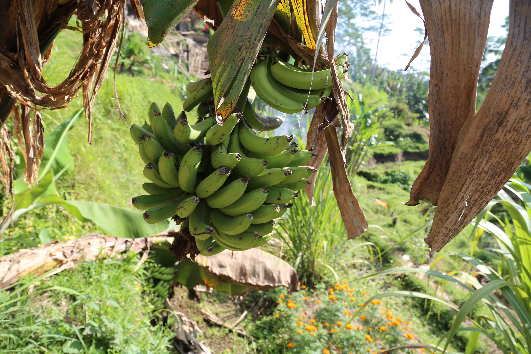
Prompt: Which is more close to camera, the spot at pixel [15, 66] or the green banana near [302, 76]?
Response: green banana near [302, 76]

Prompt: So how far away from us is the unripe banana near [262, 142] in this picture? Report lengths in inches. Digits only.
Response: 29

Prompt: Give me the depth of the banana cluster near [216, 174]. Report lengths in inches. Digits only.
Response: 28

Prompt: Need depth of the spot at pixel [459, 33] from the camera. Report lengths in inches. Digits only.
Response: 25

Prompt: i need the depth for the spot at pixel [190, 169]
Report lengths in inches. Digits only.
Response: 28

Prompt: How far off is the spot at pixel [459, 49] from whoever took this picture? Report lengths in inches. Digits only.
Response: 25

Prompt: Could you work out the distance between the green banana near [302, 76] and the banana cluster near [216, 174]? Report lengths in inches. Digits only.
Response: 11

